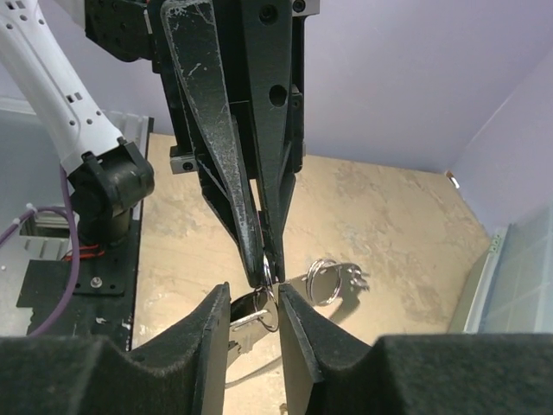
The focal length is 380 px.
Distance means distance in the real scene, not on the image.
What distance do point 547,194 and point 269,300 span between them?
2.584ft

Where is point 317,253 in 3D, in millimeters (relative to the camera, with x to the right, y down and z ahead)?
(67, 77, 626)

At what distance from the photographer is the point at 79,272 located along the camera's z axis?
0.46m

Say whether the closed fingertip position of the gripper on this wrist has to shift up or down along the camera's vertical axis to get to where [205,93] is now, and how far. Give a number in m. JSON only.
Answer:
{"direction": "up", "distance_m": 0.077}

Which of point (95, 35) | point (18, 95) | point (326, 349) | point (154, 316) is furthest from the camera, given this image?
point (18, 95)

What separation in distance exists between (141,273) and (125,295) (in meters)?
0.04

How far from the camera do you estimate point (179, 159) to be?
0.21 m

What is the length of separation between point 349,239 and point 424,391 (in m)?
0.65

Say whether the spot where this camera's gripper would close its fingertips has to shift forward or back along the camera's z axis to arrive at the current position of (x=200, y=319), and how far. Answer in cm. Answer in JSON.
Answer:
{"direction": "back", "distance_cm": 5.2}

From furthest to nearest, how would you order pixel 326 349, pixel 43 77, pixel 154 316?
1. pixel 154 316
2. pixel 43 77
3. pixel 326 349

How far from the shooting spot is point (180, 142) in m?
0.21

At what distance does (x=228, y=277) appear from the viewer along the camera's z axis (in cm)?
53.7

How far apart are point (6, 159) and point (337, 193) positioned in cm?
57.2

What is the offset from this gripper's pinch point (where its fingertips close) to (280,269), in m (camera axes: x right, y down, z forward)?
(0.010, -0.001, 0.016)

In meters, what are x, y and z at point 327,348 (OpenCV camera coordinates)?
(0.010, 0.029, 0.076)

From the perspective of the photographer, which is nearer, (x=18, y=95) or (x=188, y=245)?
(x=188, y=245)

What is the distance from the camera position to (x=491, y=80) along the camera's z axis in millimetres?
807

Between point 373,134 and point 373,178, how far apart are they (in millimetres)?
101

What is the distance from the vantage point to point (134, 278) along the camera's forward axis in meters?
0.48

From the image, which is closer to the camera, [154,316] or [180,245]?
[154,316]

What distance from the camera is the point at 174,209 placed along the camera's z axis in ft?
1.95

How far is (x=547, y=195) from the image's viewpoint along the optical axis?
2.440 feet

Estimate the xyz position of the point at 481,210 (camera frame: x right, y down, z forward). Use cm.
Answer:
(46.8, 0.7, 87.4)

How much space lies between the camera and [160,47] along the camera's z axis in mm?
168

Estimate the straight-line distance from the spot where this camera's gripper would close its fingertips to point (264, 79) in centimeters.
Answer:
8.6

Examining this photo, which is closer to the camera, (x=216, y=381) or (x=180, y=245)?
(x=216, y=381)

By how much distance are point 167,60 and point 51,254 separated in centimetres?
39.9
